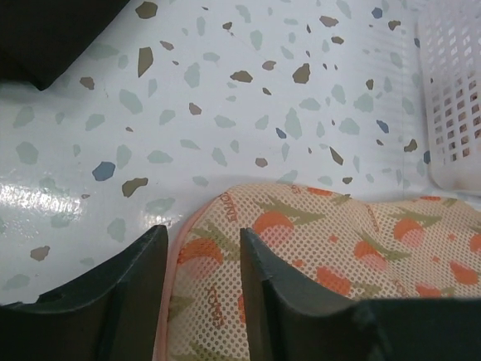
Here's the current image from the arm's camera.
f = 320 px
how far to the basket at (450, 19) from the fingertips around 32 cm
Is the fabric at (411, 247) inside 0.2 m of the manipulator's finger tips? yes
